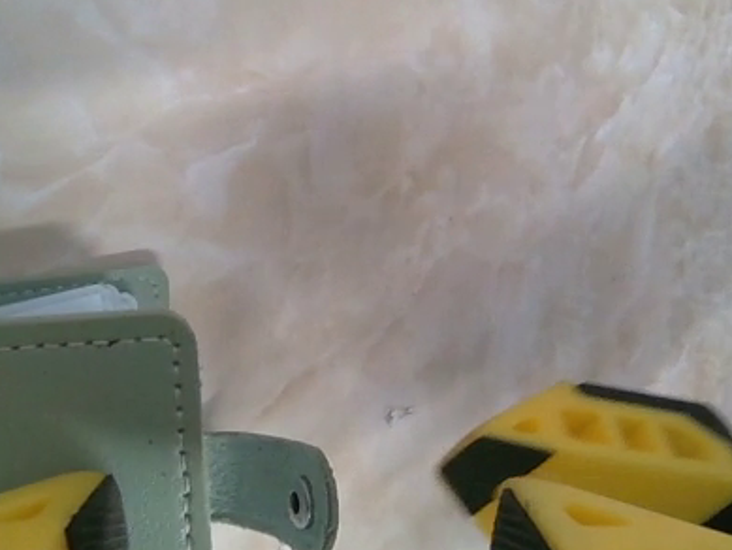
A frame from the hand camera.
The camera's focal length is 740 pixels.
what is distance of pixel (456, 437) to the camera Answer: 261 mm.
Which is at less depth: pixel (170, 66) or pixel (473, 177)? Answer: Pixel (170, 66).
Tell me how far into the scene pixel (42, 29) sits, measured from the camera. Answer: 129 mm.
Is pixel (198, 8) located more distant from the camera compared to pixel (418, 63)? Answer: Nope.
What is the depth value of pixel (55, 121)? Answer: 134 mm.
